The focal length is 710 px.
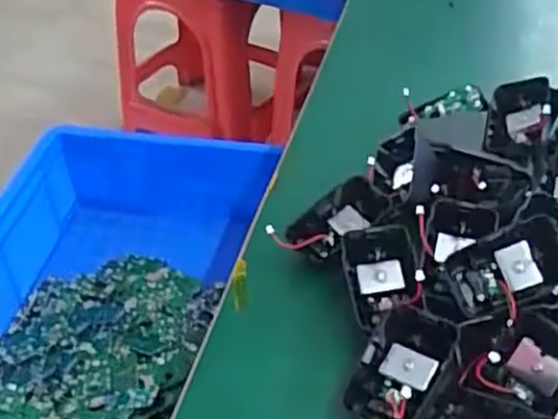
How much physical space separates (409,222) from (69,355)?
570 mm

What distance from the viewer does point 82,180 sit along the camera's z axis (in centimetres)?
114.0

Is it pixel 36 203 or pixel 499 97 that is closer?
pixel 499 97

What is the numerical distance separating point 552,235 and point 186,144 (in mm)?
718

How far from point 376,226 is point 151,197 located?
72.6 centimetres

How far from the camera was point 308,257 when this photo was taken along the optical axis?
1.554 feet

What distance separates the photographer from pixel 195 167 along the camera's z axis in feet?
3.531

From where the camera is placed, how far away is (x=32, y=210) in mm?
984

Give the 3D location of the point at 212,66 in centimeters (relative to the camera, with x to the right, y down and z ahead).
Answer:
(-14.7, -32.0, 164.0)

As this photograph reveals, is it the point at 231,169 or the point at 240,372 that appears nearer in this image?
the point at 240,372

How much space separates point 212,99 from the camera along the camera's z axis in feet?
5.652

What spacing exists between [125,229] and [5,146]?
29.88 inches

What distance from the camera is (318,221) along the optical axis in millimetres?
473

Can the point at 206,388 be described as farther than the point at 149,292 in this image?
No

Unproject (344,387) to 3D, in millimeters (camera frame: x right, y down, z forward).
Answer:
(35, 97, 384)

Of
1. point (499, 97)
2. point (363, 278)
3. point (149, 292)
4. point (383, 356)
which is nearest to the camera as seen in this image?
point (383, 356)

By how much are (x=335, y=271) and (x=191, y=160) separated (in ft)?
2.099

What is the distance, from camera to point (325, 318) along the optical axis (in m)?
0.435

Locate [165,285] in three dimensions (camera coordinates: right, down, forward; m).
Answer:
(-0.149, 0.102, 0.960)

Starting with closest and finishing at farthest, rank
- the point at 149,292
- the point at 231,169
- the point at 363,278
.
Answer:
1. the point at 363,278
2. the point at 149,292
3. the point at 231,169

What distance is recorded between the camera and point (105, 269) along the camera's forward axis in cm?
99.1

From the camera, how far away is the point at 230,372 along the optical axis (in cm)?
42.4

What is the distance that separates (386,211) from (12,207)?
64.7 centimetres
